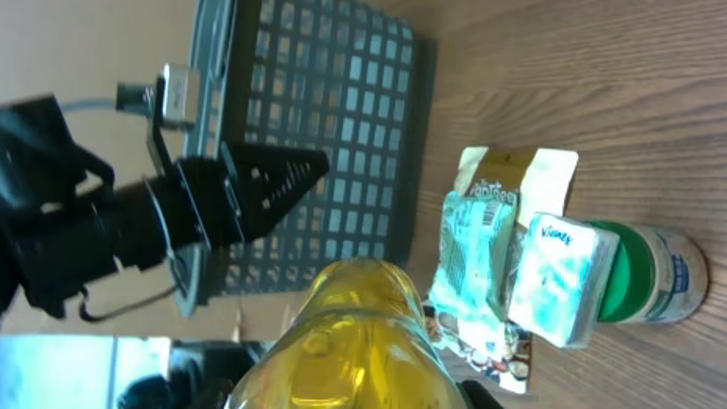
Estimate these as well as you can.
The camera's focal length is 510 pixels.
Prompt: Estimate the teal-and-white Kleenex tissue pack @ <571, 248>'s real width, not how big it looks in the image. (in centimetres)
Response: 5.5 centimetres.

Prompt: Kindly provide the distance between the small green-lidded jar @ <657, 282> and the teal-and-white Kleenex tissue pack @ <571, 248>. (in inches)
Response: 2.3 inches.

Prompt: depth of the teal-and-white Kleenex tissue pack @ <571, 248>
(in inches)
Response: 12.1 inches.

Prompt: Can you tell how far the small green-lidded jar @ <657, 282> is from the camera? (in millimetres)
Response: 310 millimetres.

